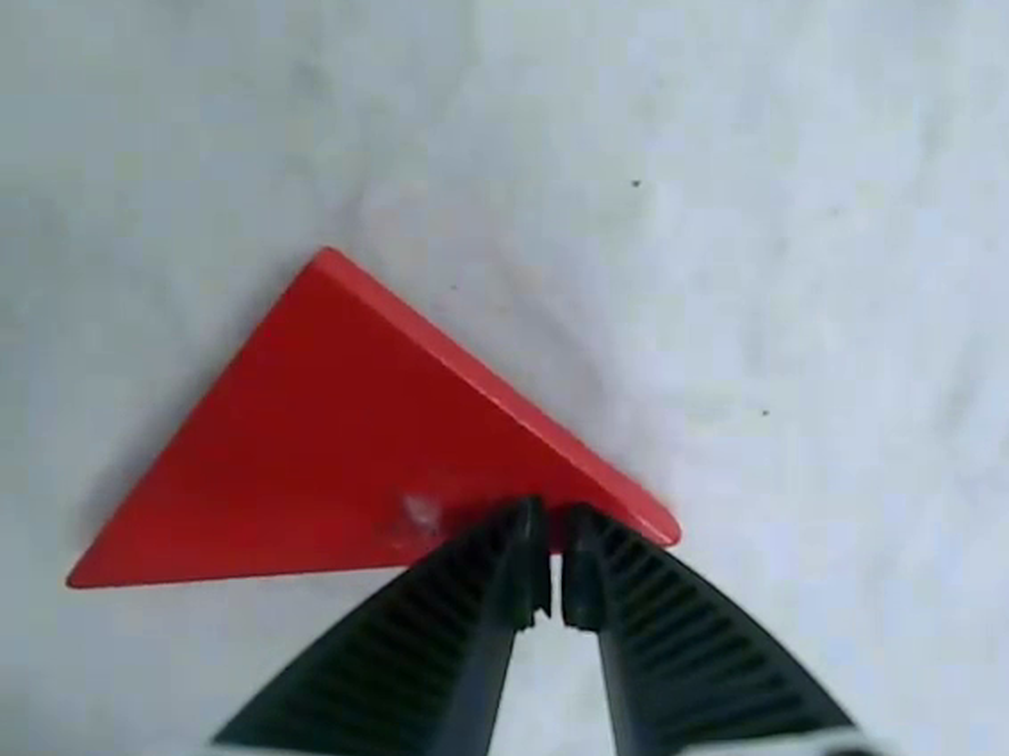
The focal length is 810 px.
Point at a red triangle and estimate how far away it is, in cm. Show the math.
Pixel: (353, 435)
Edge pixels: (352, 262), (374, 566)
Apparent span = √((374 − 352)² + (566 − 262)²) = 305 px
Physical span ≈ 4.8 cm
Distance from the camera = focal length × physical span / apparent span = 810 × 4.8 / 305 = 12.7 cm
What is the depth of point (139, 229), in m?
0.121
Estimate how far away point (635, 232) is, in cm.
12.3
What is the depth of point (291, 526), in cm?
12.8
